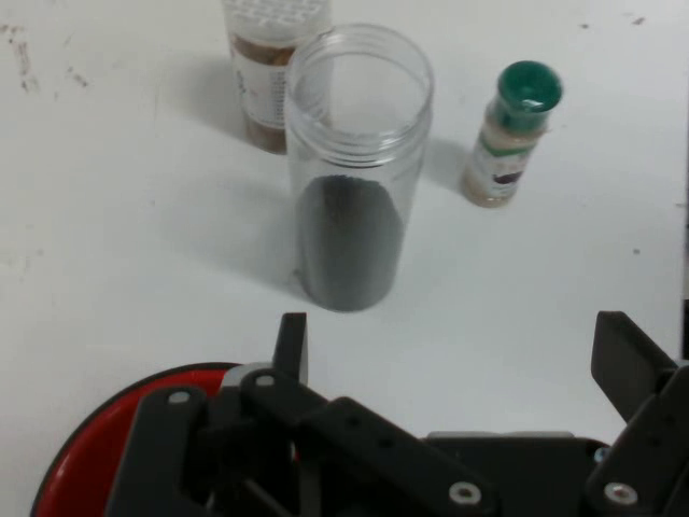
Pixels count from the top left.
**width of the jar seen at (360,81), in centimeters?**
About 6.0 cm

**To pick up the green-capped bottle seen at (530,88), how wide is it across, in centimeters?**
About 3.3 cm

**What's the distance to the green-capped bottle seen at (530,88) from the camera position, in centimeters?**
About 36.9 cm

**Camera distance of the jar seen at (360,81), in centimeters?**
About 27.4 cm

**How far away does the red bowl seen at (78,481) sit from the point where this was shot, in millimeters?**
About 312 mm

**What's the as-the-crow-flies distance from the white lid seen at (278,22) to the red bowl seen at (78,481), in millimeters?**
About 259 mm

